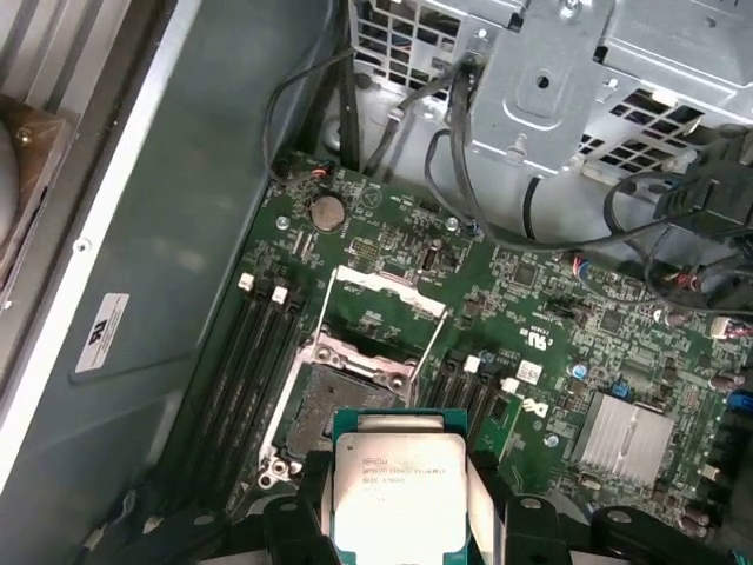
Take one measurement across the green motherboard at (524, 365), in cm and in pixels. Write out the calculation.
Physical span ≈ 30.0 cm
Edge pixels: (244, 254), (712, 440)
Span in the image = √((712 - 244)² + (440 - 254)²) = 504 px
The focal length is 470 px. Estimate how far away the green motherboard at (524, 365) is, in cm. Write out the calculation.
Distance = focal length · physical span / span in the image = 470 · 30.0 / 504 = 28.0 cm
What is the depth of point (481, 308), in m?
0.278
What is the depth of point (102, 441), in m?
0.206
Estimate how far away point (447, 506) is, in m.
0.152
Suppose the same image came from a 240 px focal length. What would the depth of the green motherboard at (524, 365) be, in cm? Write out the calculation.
Distance = focal length · physical span / span in the image = 240 · 30.0 / 504 = 14.3 cm
